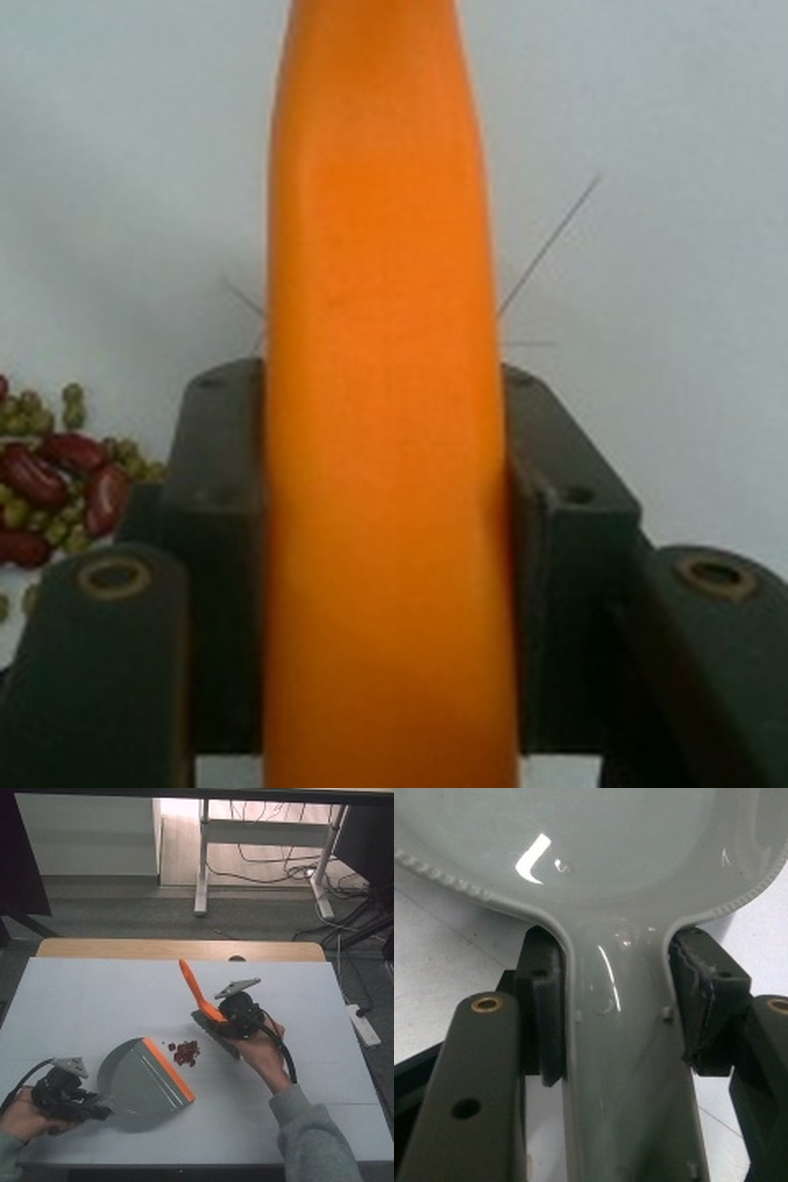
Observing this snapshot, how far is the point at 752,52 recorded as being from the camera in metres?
0.230

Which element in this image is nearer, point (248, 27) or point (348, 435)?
point (348, 435)

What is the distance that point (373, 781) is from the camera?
2.98 inches

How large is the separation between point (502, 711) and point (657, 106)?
177 millimetres

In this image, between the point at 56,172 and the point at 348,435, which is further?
the point at 56,172

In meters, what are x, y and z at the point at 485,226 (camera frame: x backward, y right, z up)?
(-0.097, 0.009, 0.018)

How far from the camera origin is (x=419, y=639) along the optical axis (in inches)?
3.13

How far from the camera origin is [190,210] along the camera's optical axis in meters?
0.192

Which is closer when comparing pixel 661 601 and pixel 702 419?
pixel 661 601

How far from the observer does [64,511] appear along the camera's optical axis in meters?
0.160

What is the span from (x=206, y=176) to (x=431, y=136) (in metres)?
0.110

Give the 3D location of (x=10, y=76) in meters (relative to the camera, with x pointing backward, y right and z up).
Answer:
(-0.199, -0.089, 0.073)

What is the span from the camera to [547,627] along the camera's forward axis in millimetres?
80

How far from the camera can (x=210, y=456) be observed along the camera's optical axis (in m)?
0.085

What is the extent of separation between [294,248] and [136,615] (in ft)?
0.139

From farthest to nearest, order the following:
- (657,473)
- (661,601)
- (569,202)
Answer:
1. (569,202)
2. (657,473)
3. (661,601)

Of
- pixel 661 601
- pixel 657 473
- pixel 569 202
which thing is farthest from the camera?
pixel 569 202

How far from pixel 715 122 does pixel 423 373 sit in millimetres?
162

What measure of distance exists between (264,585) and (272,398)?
19 millimetres

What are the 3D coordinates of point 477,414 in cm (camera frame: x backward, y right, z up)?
(-8.8, 0.8, -0.2)

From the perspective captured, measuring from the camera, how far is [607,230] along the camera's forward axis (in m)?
0.204

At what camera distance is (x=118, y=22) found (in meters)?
0.209

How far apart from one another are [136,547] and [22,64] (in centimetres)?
16.8
